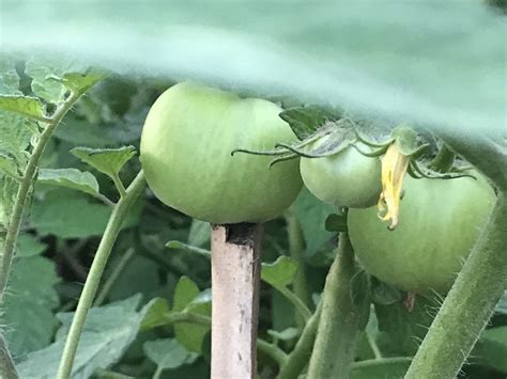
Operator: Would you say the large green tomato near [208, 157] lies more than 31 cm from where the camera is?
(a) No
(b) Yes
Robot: b
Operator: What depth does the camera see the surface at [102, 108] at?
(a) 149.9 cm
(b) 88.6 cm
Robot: b
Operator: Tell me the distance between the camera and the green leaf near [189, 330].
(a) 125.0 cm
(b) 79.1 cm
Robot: b
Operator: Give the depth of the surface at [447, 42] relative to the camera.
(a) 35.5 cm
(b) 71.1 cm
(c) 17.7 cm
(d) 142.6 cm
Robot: a
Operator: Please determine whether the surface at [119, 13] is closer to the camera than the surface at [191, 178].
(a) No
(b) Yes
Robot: b
